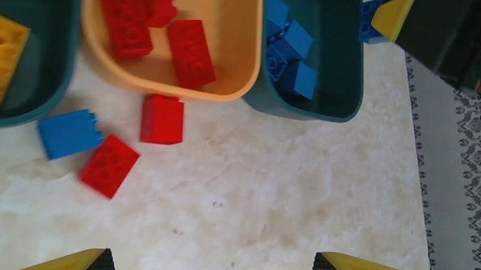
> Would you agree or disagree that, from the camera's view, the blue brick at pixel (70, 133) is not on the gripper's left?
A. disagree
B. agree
A. disagree
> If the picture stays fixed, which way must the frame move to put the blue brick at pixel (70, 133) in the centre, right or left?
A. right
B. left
B. left
